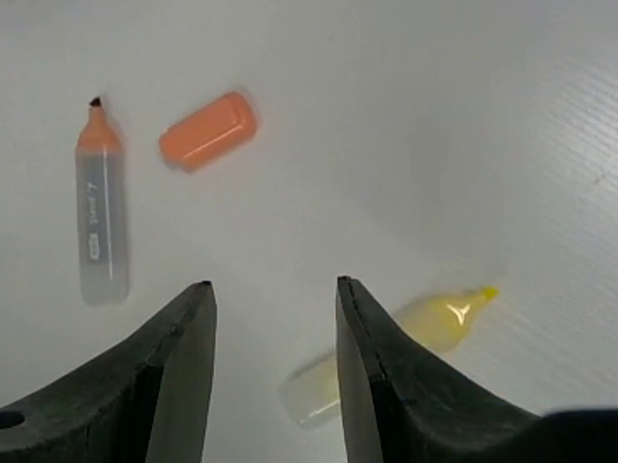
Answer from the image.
Query: Which measures more along its longest side: the orange cap at <224, 122> or the orange highlighter at <99, 151>? Answer in a sentence.
Result: Between the orange cap at <224, 122> and the orange highlighter at <99, 151>, the physically larger object is the orange highlighter.
Query: the orange cap at <224, 122> how wide
Answer in a sentence.
Result: A gripper closing on the orange cap at <224, 122> needs an opening of about 2.3 centimetres.
